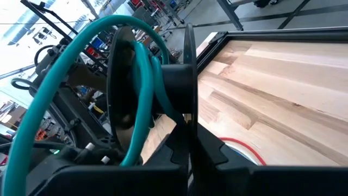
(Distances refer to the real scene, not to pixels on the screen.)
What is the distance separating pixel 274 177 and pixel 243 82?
443 millimetres

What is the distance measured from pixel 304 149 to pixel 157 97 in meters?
0.266

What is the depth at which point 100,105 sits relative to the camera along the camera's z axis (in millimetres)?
2434

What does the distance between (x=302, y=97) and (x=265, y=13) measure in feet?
7.544

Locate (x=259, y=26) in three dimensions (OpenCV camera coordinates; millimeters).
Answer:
(1024, -831, 2073)

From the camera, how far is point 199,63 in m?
0.643

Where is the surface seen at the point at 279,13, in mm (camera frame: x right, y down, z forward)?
(1189, -926, 1956)

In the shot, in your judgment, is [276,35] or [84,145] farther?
[276,35]

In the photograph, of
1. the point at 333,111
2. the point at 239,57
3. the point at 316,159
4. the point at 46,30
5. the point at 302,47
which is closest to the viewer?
the point at 316,159

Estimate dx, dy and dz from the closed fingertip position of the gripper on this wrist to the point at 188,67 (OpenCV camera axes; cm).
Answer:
(-0.1, -3.6, -0.3)

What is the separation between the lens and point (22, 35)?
3.919 m

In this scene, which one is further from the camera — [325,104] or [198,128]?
[325,104]

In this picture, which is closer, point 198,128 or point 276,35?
point 198,128

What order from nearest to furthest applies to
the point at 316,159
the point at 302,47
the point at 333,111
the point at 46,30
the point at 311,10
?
the point at 316,159 → the point at 333,111 → the point at 302,47 → the point at 311,10 → the point at 46,30

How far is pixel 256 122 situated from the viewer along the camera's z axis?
344 mm

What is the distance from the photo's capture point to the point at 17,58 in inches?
156.45

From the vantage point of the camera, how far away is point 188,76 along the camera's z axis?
10.5cm

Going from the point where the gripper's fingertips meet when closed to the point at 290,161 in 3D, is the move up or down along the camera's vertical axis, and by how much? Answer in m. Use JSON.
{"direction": "down", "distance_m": 0.079}

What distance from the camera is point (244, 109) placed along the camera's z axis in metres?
0.386

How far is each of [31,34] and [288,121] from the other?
17.371 feet

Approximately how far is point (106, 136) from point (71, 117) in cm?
6.3

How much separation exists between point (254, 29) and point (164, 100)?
2386 millimetres

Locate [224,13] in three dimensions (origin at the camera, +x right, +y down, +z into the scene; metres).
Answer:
(0.905, -1.465, 3.109)

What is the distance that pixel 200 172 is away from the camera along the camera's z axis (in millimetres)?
79

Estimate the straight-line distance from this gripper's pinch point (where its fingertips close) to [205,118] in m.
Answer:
0.359

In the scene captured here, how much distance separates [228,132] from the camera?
1.232ft

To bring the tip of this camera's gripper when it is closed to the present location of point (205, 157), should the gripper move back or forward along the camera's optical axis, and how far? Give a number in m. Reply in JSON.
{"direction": "back", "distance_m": 0.039}
